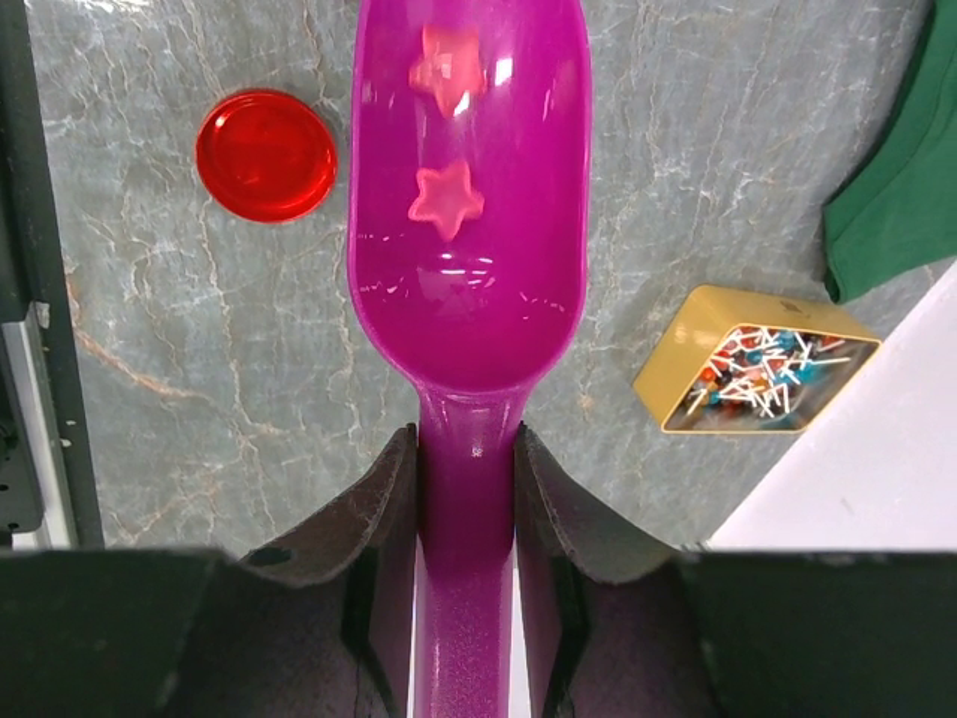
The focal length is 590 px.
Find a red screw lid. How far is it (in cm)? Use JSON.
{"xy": [263, 145], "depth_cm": 28.2}
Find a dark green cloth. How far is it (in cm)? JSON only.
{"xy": [891, 220], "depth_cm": 43.6}
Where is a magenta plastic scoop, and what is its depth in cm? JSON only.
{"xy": [473, 90], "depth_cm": 13.3}
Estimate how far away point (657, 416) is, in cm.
48.0
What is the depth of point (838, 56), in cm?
35.6
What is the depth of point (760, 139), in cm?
37.9
